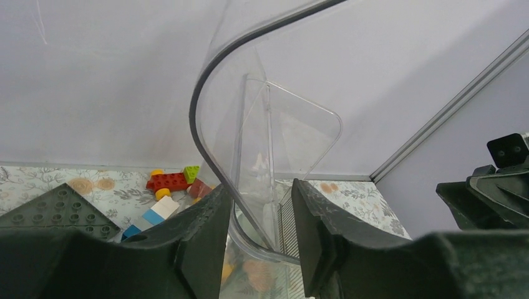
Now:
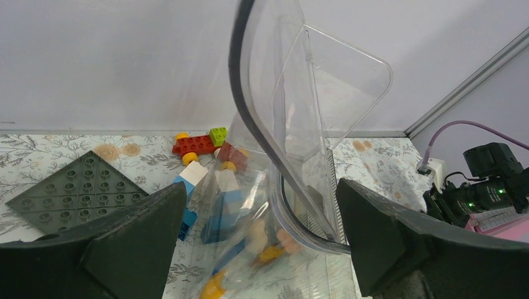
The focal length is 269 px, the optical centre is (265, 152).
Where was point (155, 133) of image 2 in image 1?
[130, 169]
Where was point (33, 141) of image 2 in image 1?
[6, 172]
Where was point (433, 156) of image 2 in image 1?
[396, 200]
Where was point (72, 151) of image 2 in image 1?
[46, 183]
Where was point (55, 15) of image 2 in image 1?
[51, 61]
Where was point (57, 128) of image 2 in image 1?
[33, 160]
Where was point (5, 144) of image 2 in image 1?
out of view
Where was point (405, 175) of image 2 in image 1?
[369, 216]
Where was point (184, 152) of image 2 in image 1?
[157, 187]
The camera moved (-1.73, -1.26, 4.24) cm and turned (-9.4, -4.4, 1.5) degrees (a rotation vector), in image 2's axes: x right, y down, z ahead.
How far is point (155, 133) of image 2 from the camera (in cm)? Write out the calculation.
In image 1: (130, 169)
Lens distortion: small
Without the rotation = (130, 169) rotated by (9.4, 4.4, -1.5) degrees = (155, 128)
Shift in y = 128 − 133 = -5 px, too small to triangulate
Estimated depth ≈ 51.9 cm
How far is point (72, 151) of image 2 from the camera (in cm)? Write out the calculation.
In image 1: (46, 183)
Lens distortion: small
Without the rotation = (46, 183) rotated by (9.4, 4.4, -1.5) degrees = (80, 143)
Shift in x = 80 − 72 = 8 px, too small to triangulate
Estimated depth ≈ 43.8 cm
